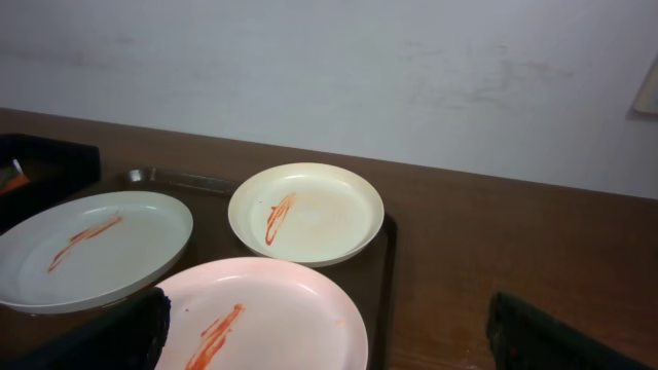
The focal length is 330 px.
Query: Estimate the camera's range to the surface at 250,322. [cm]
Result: Approx. 29.2 centimeters
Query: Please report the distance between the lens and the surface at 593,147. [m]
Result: Approx. 0.546 meters
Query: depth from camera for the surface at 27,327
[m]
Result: Approx. 0.276 meters
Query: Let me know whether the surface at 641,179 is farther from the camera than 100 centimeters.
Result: No
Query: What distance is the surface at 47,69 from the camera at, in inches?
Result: Approx. 27.5 inches
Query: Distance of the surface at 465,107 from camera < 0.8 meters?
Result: Yes
